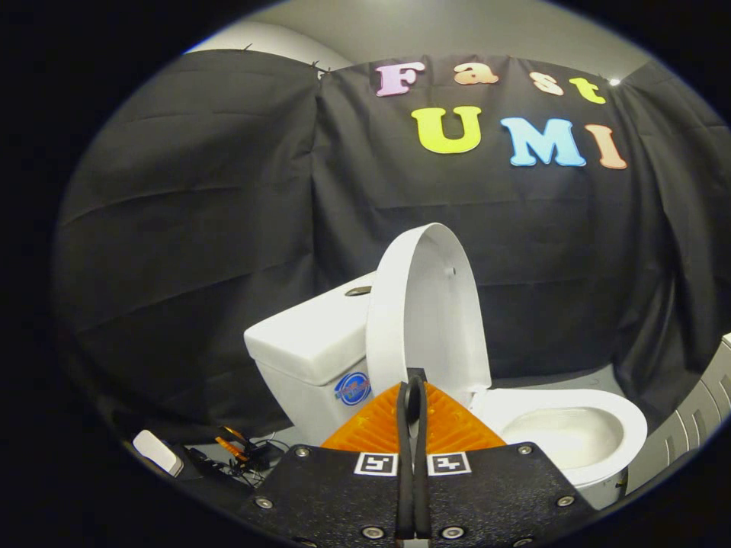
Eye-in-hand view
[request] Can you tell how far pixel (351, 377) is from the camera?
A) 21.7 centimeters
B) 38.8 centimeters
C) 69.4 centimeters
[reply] A)
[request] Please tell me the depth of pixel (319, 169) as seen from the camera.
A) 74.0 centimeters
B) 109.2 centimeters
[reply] B)
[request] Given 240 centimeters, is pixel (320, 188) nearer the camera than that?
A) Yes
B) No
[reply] A)
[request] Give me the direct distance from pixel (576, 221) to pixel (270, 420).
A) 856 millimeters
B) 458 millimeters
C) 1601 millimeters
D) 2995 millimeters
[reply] C)
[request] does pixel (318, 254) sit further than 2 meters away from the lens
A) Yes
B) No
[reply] B)
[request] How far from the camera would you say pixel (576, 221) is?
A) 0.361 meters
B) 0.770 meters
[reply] B)
